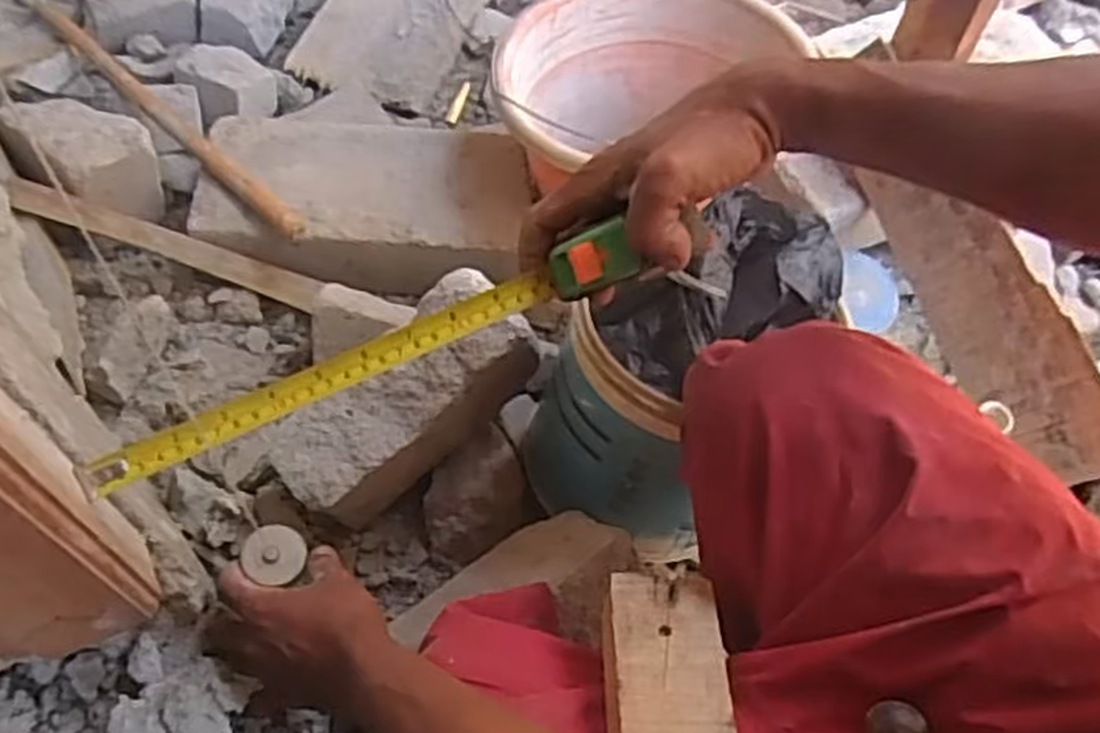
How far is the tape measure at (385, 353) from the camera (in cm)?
45.5
